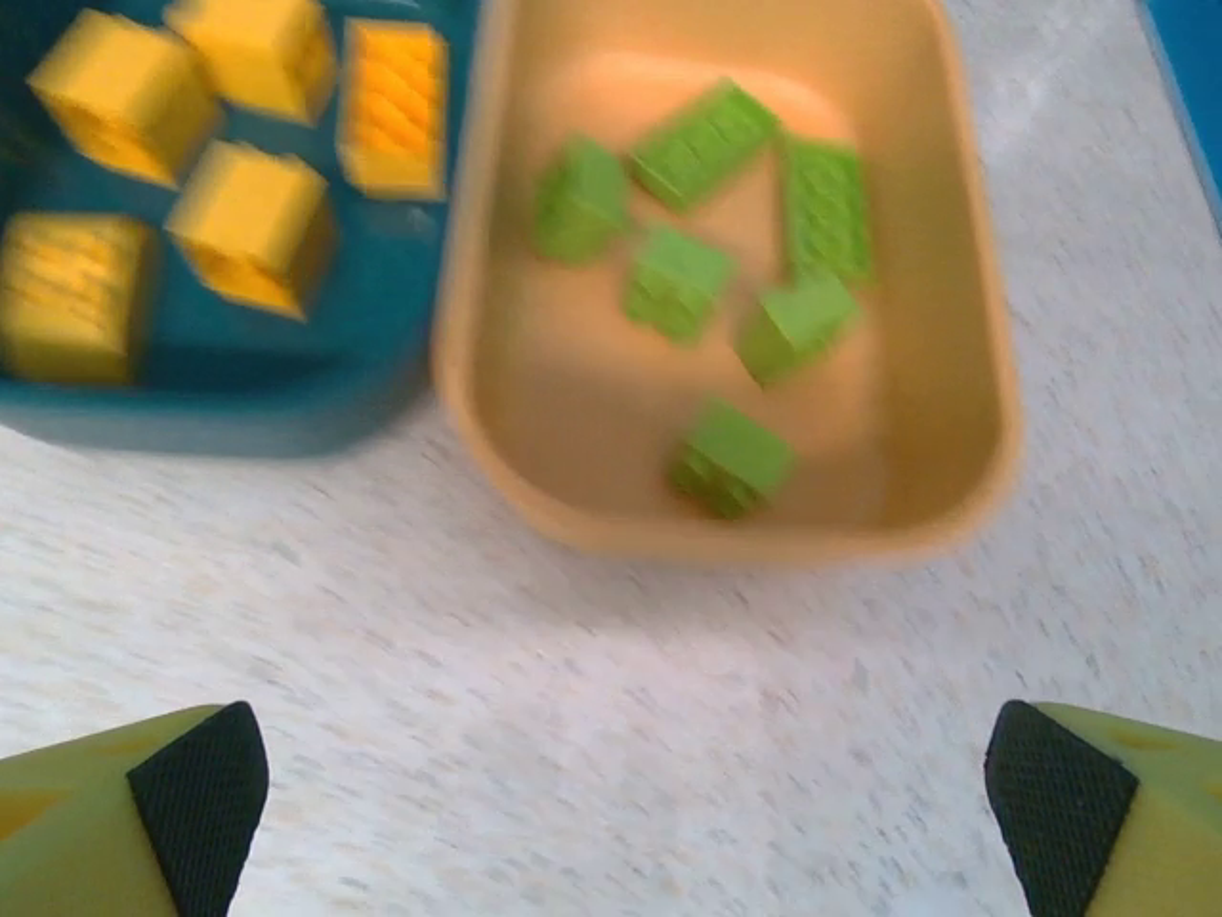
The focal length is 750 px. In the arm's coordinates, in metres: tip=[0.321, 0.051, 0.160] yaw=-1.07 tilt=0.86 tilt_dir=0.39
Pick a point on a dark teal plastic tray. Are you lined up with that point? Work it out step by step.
Dark teal plastic tray: at (239, 381)
Where the gripper would land if lowered straight down: (561, 764)
Gap right in the picture ≈ -0.112 m
Gap up in the picture ≈ 0.121 m
Picture right, in the arm's axes = (cos(yaw), sin(yaw)) = (cos(-1.07), sin(-1.07)) = (0.480, -0.877)
Picture up, in the arm's axes = (-sin(yaw), cos(yaw)) = (0.877, 0.480)
Move = gap right × picture right + gap up × picture up = -0.112 × (0.480, -0.877) + 0.121 × (0.877, 0.480) = (0.052, 0.156) m
Goal = tip + move = (0.321, 0.051) + (0.052, 0.156) = (0.373, 0.207) m
Distance to move = √(0.052² + 0.156²) = 0.164 m
Lined up (within 0.02 m)? 0.164 ≥ 0.02, so no
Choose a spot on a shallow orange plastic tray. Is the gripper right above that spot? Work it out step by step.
Shallow orange plastic tray: at (569, 402)
Where the gripper would land if lowered straight down: (561, 764)
Gap right in the picture ≈ -0.001 m
Gap up in the picture ≈ 0.118 m
Picture right, in the arm's axes = (cos(yaw), sin(yaw)) = (cos(-1.07), sin(-1.07)) = (0.480, -0.877)
Picture up, in the arm's axes = (-sin(yaw), cos(yaw)) = (0.877, 0.480)
Move = gap right × picture right + gap up × picture up = -0.001 × (0.480, -0.877) + 0.118 × (0.877, 0.480) = (0.103, 0.058) m
Goal = tip + move = (0.321, 0.051) + (0.103, 0.058) = (0.424, 0.109) m
Distance to move = √(0.103² + 0.058²) = 0.118 m
Lined up (within 0.02 m)? 0.118 ≥ 0.02, so no
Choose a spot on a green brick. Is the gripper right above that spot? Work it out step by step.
Green brick: at (711, 138)
Where the gripper would land if lowered straight down: (561, 764)
Gap right in the picture ≈ 0.054 m
Gap up in the picture ≈ 0.234 m
Picture right, in the arm's axes = (cos(yaw), sin(yaw)) = (cos(-1.07), sin(-1.07)) = (0.480, -0.877)
Picture up, in the arm's axes = (-sin(yaw), cos(yaw)) = (0.877, 0.480)
Move = gap right × picture right + gap up × picture up = 0.054 × (0.480, -0.877) + 0.234 × (0.877, 0.480) = (0.231, 0.065) m
Goal = tip + move = (0.321, 0.051) + (0.231, 0.065) = (0.552, 0.116) m
Distance to move = √(0.231² + 0.065²) = 0.240 m
Lined up (within 0.02 m)? 0.240 ≥ 0.02, so no
